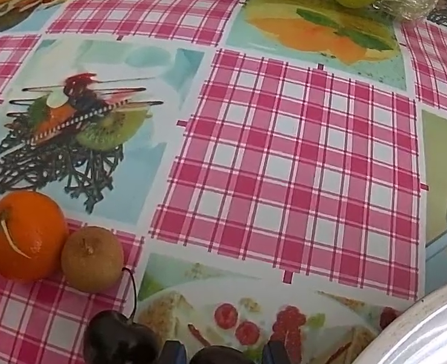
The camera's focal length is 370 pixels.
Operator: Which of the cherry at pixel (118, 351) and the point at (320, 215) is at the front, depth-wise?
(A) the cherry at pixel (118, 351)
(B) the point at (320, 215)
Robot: (A) the cherry at pixel (118, 351)
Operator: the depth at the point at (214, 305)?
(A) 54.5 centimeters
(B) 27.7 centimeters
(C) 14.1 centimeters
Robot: (C) 14.1 centimeters
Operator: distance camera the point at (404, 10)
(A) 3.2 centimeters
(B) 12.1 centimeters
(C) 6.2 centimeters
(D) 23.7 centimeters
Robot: (D) 23.7 centimeters
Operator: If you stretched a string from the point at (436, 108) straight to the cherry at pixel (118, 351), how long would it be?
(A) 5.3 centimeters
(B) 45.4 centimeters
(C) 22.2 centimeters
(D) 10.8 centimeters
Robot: (C) 22.2 centimeters
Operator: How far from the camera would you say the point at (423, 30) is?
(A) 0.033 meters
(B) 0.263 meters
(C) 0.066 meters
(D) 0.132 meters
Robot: (B) 0.263 meters
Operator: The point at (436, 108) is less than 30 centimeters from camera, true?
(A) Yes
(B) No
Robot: (A) Yes
